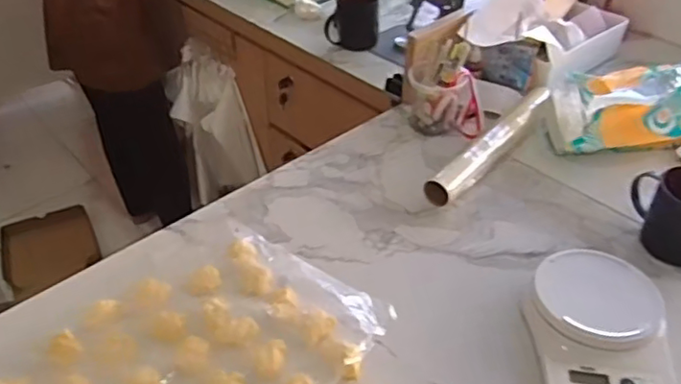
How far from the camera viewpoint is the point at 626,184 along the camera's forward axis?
0.815m

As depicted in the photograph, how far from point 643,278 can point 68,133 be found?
2121 millimetres

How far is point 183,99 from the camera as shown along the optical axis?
156.2 cm

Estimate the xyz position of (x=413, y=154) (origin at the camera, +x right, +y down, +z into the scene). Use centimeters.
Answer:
(11.0, -5.7, 91.8)

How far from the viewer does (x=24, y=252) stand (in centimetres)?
178.4

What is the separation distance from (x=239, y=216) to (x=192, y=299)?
0.165 m

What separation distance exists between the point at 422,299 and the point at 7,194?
6.053 feet

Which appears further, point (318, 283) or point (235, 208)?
point (235, 208)

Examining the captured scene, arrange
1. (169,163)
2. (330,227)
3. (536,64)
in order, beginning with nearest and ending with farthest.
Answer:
(330,227)
(536,64)
(169,163)

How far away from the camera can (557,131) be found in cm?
91.9

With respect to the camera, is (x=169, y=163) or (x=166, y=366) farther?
(x=169, y=163)

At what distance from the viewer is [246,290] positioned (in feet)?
2.279

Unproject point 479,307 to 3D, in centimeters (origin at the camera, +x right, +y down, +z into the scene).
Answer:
(15.6, 13.1, 69.2)

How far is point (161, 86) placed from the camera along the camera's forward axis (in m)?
1.572

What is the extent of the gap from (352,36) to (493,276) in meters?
0.624

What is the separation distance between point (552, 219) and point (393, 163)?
23.5 centimetres

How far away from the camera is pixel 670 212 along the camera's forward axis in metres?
0.723

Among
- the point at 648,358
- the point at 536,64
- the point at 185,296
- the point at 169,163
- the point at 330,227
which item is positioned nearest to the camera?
the point at 648,358

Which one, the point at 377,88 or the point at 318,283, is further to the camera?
the point at 377,88

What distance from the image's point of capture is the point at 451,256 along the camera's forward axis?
757mm

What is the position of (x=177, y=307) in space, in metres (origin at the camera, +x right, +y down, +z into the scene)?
(-0.184, 0.131, 0.667)

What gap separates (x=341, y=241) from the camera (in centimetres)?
77.2

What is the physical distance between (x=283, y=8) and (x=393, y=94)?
0.405 metres
